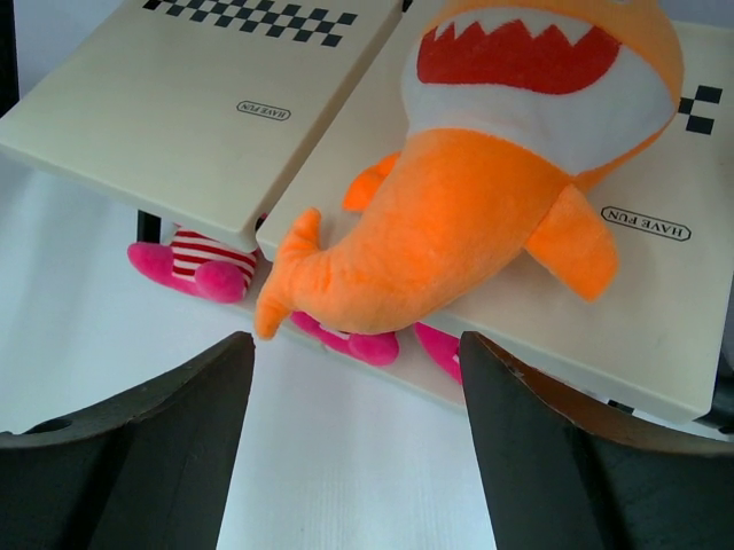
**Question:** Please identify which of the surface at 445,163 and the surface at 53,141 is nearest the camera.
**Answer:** the surface at 445,163

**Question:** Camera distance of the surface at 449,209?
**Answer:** 16.9 cm

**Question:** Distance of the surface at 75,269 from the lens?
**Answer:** 54.0 cm

